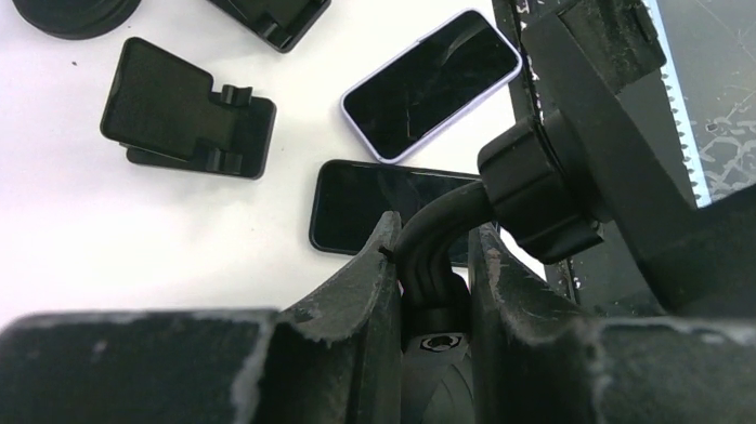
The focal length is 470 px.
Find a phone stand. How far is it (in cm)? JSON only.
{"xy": [194, 129], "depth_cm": 33.7}
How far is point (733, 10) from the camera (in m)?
0.42
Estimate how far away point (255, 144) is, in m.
0.39
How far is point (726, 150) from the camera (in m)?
0.40
